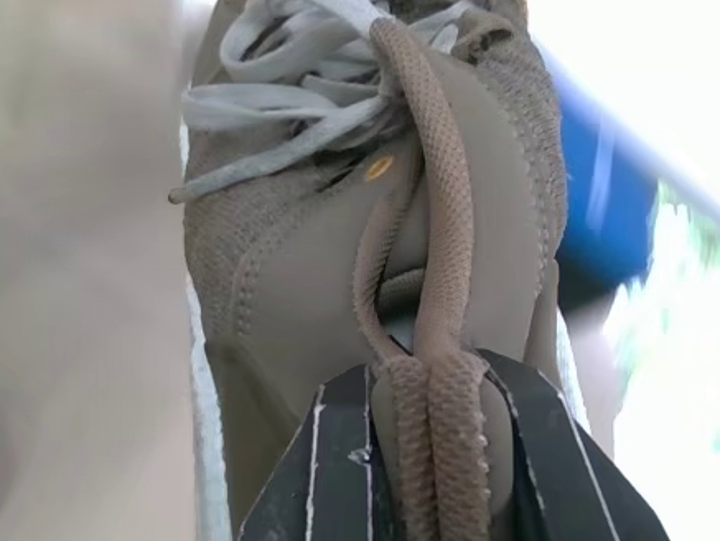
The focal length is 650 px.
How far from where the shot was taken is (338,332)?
96mm

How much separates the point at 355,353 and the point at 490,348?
0.019m

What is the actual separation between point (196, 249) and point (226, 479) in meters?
0.044

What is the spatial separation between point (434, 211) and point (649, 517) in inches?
1.90

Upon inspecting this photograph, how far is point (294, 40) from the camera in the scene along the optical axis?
12.7cm

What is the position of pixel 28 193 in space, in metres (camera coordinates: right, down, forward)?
(-0.192, -0.044, 0.374)

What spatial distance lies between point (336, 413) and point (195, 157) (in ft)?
0.269

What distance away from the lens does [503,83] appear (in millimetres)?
122

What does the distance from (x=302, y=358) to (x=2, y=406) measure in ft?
0.832

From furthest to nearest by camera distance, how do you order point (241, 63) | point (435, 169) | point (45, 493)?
1. point (45, 493)
2. point (241, 63)
3. point (435, 169)

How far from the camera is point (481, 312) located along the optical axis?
8.8cm

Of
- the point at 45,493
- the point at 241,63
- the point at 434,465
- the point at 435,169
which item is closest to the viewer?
the point at 434,465

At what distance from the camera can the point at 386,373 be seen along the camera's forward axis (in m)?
0.072

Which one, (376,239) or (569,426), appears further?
(376,239)

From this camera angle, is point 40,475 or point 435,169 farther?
point 40,475

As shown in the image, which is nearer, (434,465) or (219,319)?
(434,465)

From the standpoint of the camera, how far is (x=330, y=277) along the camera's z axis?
100 mm

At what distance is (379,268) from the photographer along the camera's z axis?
96 millimetres

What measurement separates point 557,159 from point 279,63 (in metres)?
0.058

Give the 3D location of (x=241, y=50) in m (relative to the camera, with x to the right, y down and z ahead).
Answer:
(-0.024, -0.045, 0.135)

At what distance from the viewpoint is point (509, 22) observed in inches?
5.32

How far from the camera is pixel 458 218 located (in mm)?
89

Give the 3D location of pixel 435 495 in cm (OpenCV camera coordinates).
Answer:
(0.8, 2.3, 6.4)
